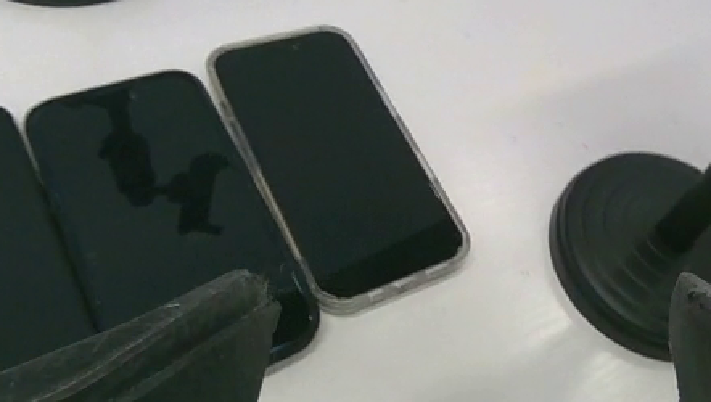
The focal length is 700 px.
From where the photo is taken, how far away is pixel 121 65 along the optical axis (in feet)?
1.191

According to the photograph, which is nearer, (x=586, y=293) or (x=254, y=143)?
(x=586, y=293)

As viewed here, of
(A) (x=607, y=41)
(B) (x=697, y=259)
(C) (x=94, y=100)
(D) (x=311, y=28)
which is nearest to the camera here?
(B) (x=697, y=259)

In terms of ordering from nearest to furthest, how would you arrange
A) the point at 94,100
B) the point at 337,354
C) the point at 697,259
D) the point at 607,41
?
the point at 337,354 → the point at 697,259 → the point at 94,100 → the point at 607,41

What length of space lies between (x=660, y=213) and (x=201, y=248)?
0.215 meters

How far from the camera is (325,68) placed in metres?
0.363

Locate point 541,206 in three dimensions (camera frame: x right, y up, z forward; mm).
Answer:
(93, -3, 340)

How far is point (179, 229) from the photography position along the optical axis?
0.306 metres

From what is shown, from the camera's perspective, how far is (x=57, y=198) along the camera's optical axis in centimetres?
30.9

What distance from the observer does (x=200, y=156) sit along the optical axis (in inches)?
12.84

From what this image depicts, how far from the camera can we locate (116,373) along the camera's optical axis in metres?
0.097

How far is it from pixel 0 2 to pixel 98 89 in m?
0.082

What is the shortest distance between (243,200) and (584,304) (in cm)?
15.8

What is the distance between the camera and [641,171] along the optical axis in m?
0.346

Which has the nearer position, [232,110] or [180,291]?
[180,291]

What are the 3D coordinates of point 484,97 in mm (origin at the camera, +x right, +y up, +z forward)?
(71, 57, 377)

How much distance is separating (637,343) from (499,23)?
21.1cm

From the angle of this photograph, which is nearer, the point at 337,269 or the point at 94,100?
the point at 337,269

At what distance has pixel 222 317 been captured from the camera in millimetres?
129

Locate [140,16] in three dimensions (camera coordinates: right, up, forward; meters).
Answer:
(-0.107, 0.094, 0.382)

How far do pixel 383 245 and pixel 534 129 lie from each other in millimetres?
117

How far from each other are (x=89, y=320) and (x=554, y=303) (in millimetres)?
190

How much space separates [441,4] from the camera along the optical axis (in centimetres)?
41.5
